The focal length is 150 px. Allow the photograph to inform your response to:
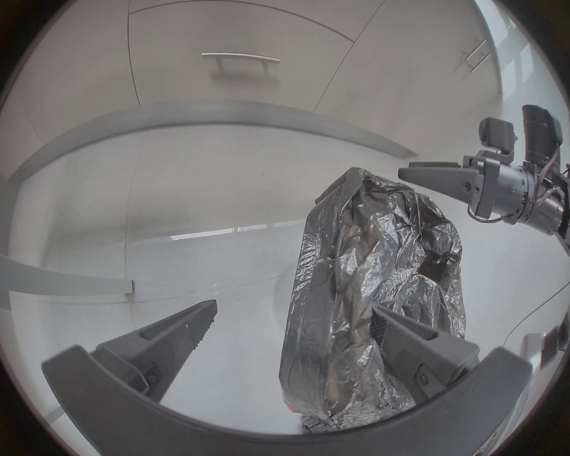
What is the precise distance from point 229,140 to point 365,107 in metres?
0.430

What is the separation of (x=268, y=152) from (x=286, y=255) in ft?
0.946

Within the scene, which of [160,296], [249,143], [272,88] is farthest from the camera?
[249,143]

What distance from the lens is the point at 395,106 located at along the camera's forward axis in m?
0.358

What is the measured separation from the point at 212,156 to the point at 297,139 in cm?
28.2

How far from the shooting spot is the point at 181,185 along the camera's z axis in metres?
0.291

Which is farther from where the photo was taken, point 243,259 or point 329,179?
point 329,179

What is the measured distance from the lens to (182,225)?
26.7cm

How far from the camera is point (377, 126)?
45.2 centimetres

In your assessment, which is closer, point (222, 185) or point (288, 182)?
point (222, 185)

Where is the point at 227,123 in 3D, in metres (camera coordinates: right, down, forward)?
(-0.174, -0.317, 0.395)

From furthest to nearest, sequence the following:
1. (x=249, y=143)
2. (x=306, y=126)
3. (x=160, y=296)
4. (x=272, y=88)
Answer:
(x=306, y=126)
(x=249, y=143)
(x=272, y=88)
(x=160, y=296)

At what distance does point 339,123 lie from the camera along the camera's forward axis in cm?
46.9

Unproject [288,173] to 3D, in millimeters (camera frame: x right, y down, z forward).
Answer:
(10, -148, 400)

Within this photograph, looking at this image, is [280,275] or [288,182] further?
[288,182]

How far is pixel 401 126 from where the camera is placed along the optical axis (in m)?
0.452

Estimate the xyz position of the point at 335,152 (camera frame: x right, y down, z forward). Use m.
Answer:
(0.184, -0.277, 0.515)

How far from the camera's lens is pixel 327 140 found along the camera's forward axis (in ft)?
1.740

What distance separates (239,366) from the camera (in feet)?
0.691

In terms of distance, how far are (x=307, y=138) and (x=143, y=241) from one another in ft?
1.818

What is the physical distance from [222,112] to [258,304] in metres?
0.491

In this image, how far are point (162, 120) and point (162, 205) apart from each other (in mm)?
275

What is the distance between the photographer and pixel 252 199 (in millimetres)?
338
